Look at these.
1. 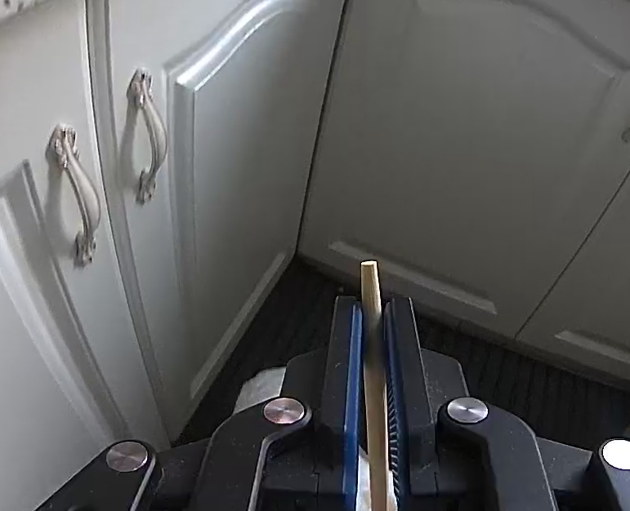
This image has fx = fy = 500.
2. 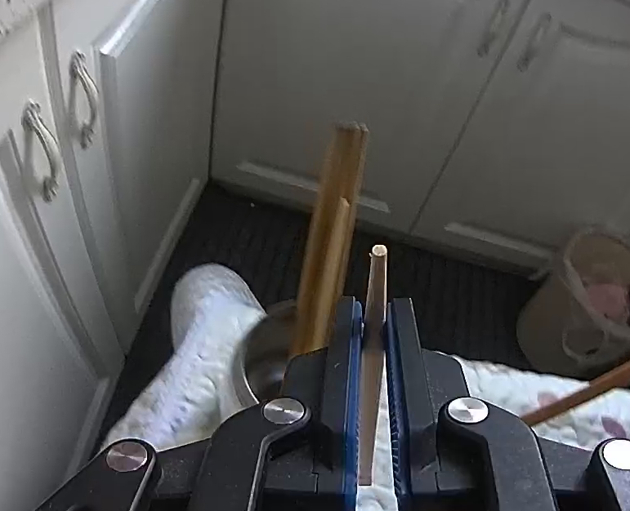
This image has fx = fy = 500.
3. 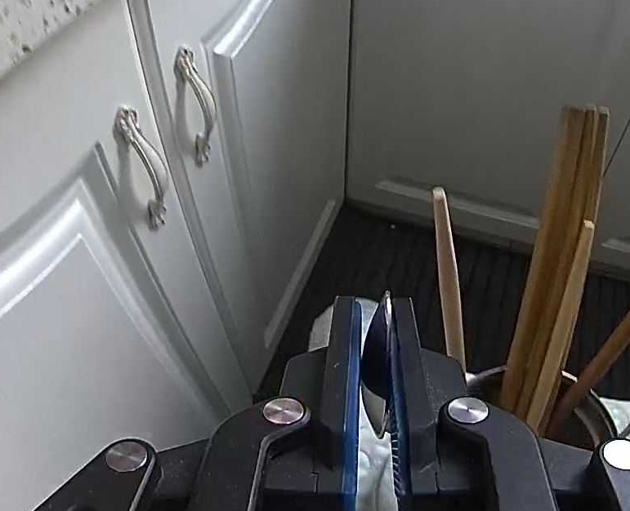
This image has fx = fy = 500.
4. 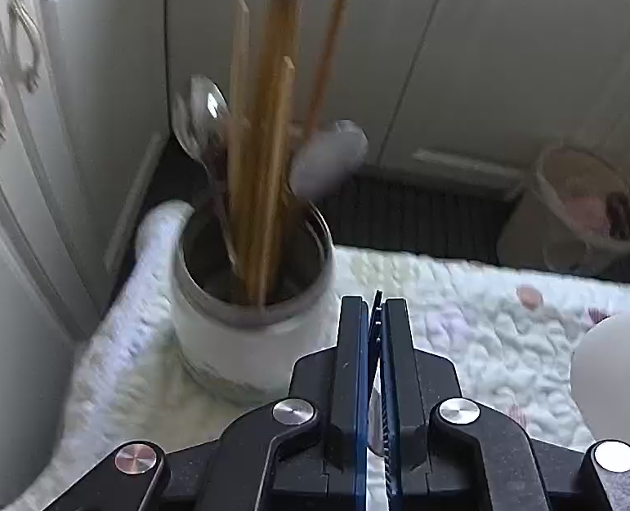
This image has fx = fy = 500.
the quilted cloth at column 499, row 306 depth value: 15.7 in
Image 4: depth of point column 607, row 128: 35.4 in
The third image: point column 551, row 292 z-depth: 6.7 in
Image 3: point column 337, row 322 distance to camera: 4.4 in
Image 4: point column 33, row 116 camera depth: 17.5 in
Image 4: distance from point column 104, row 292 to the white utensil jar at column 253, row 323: 25.3 in
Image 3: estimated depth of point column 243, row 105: 18.1 in
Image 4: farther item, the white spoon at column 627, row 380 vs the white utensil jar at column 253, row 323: The white utensil jar
